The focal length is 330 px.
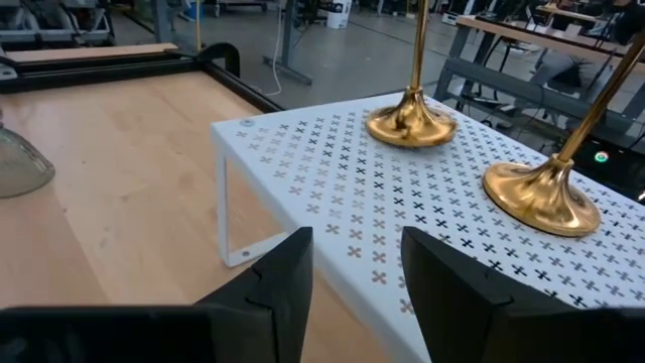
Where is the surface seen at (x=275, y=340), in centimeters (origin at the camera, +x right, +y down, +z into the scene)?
(-0.9, 2.9, 6.0)

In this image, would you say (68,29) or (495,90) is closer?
(68,29)

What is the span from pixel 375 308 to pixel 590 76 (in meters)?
3.264

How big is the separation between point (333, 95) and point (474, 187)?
2785 mm

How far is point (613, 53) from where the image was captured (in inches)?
70.93

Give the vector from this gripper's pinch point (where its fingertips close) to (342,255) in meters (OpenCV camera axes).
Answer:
(-0.002, 0.013, 0.036)

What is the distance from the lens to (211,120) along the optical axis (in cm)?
50.1

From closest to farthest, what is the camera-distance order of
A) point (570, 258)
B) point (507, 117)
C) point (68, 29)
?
point (570, 258) → point (68, 29) → point (507, 117)

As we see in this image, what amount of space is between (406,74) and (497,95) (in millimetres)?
1281

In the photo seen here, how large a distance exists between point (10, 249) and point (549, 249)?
1.299 feet

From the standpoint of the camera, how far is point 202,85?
0.600 m

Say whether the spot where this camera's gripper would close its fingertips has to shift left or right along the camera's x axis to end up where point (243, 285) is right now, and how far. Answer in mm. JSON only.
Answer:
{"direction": "left", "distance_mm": 27}

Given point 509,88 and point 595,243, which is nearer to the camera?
point 595,243

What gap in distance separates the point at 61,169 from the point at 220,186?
24.7 centimetres

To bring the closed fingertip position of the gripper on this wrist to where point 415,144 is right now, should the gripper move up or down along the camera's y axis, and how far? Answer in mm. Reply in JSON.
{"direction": "up", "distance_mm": 46}

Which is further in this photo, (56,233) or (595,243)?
(56,233)

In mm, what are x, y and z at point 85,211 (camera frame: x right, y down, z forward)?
(-235, 27, 319)

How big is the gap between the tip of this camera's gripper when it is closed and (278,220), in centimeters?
6.8

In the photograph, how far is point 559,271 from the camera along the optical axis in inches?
6.23

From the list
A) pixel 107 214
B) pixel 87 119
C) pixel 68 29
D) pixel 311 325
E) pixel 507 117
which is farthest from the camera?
pixel 507 117

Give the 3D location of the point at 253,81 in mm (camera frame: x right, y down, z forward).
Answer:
(-623, -907, 2892)

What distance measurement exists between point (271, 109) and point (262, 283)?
48.9 cm

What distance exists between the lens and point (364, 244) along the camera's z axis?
152 mm

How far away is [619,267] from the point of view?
16.8cm

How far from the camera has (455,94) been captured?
2.685 meters

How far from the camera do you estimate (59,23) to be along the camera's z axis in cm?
171.8

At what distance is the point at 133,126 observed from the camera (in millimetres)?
455
